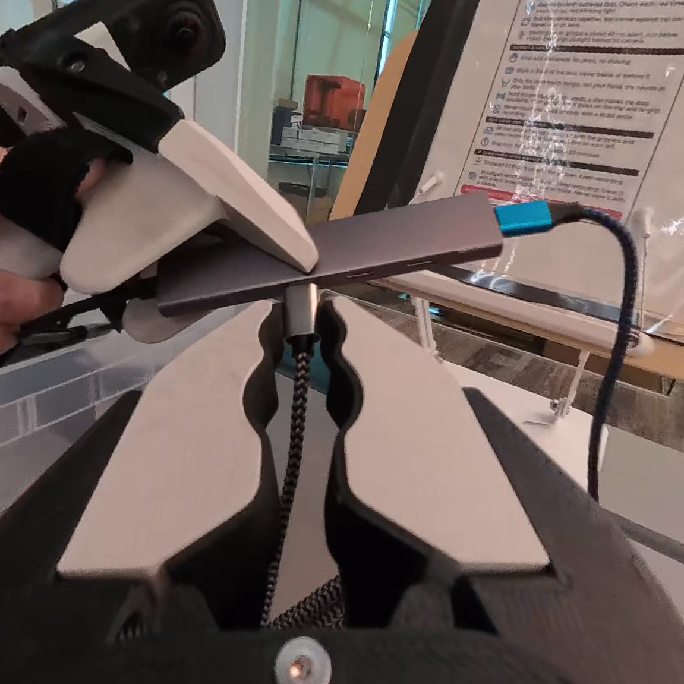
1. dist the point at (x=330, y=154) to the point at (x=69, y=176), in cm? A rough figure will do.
~368 centimetres.
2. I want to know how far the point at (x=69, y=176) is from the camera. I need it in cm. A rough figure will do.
~13 centimetres.
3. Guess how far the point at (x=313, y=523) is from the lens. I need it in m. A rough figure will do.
~0.32 metres.
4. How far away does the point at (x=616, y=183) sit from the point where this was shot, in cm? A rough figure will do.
~35 centimetres.
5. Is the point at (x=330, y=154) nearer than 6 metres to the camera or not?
Yes.
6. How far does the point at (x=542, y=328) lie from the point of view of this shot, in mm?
~362 millimetres.
